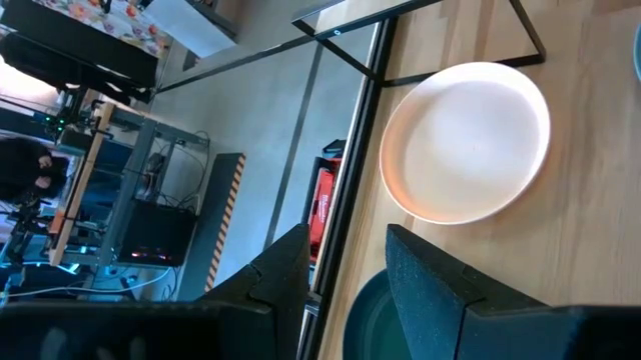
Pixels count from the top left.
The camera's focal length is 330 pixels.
> If the image were rotated by two quarter turns, would the peach plate at (466,142) sit on the left or right?
left
> Looking at a transparency of this image from the side where it reads correctly, is the peach plate at (466,142) to the right or left?
right
